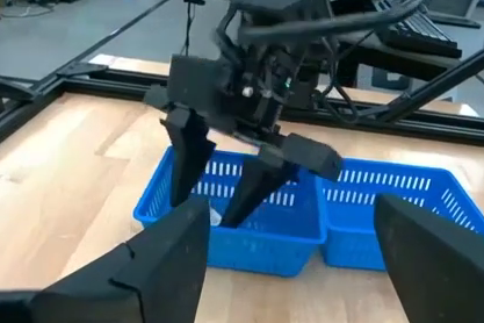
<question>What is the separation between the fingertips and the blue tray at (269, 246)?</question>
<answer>19.1 centimetres</answer>
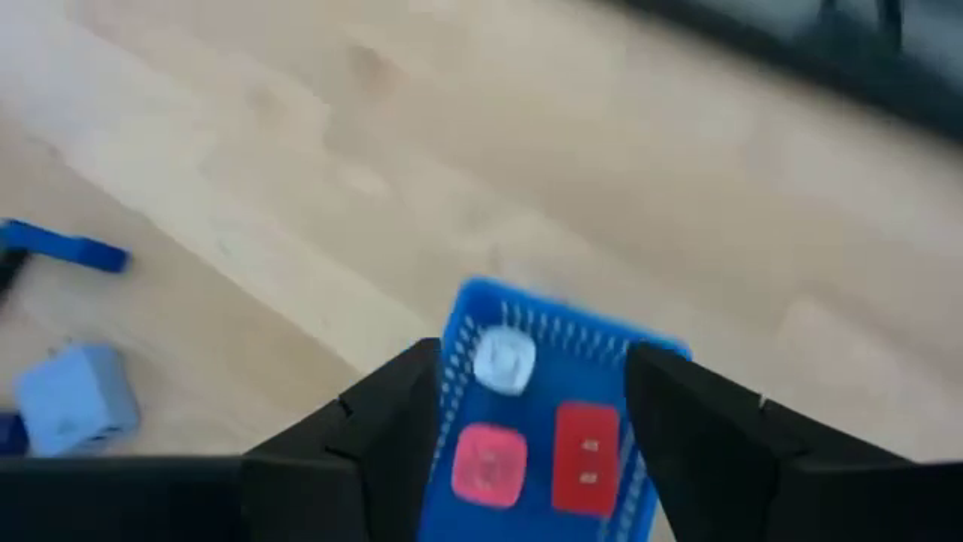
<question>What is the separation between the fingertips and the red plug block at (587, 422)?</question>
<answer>12.3 centimetres</answer>
